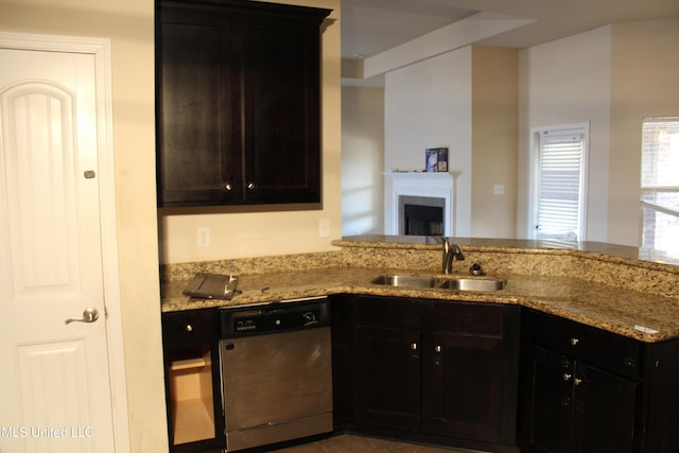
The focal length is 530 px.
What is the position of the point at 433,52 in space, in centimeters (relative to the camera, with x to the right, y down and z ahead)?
(114, -211, 646)

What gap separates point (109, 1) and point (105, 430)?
2017 mm

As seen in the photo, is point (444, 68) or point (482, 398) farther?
point (444, 68)

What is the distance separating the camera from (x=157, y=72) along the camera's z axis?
279 cm

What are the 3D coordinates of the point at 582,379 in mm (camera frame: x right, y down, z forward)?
(1094, 687, 2391)

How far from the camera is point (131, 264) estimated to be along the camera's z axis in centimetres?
254

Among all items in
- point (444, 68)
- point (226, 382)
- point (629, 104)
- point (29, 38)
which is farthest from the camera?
point (444, 68)

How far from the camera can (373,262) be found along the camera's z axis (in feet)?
11.5

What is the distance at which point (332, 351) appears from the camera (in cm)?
297

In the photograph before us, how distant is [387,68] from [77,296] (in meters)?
5.80

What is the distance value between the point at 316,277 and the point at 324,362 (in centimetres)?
53

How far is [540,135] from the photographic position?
20.1 feet

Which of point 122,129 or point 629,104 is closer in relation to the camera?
point 122,129

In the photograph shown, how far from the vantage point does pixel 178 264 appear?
10.4 feet

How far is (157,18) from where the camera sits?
109 inches

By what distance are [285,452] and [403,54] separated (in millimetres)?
5479

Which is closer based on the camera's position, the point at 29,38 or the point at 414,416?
the point at 29,38

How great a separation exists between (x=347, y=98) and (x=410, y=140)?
7.64ft

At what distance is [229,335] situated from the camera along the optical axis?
2711 mm

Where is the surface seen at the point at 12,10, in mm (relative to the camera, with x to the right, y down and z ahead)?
(-1409, -931, 2289)

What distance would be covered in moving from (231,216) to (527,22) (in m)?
3.64

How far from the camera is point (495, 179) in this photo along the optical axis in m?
6.29

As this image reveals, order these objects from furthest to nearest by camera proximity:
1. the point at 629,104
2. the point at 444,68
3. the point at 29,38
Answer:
the point at 444,68 → the point at 629,104 → the point at 29,38
